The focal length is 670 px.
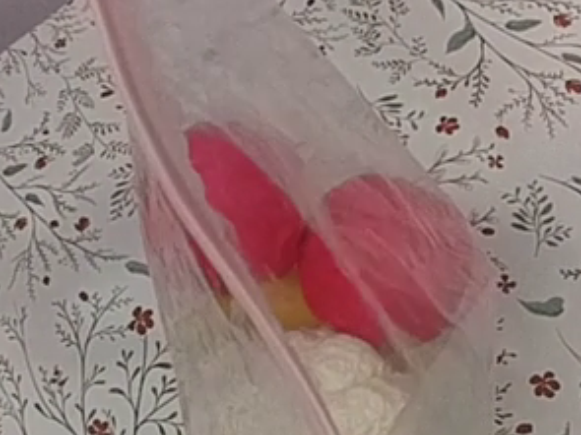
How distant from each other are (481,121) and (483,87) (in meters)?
0.032

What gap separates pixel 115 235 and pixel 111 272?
0.030 metres

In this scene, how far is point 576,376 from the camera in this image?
35.5 centimetres

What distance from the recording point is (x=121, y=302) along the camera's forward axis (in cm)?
43.9

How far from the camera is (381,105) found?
1.597 feet

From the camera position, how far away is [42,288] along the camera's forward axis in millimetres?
458

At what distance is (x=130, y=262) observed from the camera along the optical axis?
1.492 ft

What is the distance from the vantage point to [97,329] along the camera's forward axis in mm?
432

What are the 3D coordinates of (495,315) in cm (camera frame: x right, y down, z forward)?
(12.2, 5.8, 38.5)

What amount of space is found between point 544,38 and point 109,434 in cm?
43.0

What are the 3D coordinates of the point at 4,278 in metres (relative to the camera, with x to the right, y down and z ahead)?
(-0.214, 0.042, 0.470)

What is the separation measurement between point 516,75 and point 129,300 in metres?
0.324

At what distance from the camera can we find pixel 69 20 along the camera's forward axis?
618mm

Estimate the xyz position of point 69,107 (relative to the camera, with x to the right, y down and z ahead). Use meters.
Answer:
(-0.189, -0.095, 0.550)

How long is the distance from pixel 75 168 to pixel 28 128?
7.8 cm

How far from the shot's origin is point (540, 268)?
395mm

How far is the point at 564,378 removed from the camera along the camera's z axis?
35.6 centimetres
